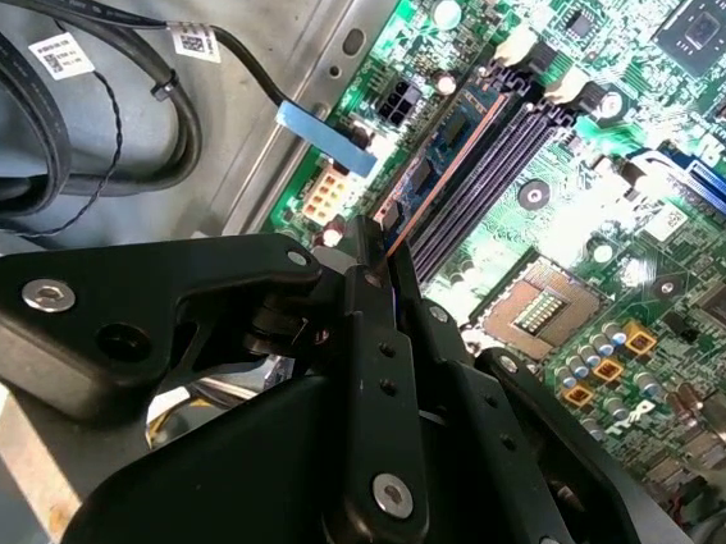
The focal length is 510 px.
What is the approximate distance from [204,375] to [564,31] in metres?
0.15

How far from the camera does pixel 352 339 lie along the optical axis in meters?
0.09

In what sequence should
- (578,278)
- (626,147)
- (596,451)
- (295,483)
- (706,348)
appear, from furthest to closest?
(706,348) → (578,278) → (626,147) → (596,451) → (295,483)

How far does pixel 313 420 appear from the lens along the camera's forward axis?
7.8cm

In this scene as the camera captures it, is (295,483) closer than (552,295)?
Yes

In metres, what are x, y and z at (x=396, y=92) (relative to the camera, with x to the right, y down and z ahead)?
(0.011, -0.057, 0.161)

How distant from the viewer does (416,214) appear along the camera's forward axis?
149 millimetres

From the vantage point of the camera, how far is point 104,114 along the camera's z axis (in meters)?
0.19

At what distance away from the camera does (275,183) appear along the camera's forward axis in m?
0.20

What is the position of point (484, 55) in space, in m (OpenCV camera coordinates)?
(0.040, -0.071, 0.166)

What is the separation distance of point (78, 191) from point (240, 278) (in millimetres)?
131

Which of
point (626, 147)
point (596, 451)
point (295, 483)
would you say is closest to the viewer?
point (295, 483)

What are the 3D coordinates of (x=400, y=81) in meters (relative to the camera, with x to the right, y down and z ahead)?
(0.012, -0.060, 0.159)

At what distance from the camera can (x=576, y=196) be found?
193 mm

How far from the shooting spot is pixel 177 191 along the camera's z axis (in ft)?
0.67

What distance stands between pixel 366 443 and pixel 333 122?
0.14 meters

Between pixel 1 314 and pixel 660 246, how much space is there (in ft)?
0.72

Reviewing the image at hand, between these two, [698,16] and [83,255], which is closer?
[83,255]

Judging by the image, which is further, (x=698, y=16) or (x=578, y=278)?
(x=578, y=278)

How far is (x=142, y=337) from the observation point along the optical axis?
2.76 inches

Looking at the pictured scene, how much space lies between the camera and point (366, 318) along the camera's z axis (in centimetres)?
10.4

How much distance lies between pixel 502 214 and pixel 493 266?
23mm

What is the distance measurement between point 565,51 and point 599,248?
0.253 ft
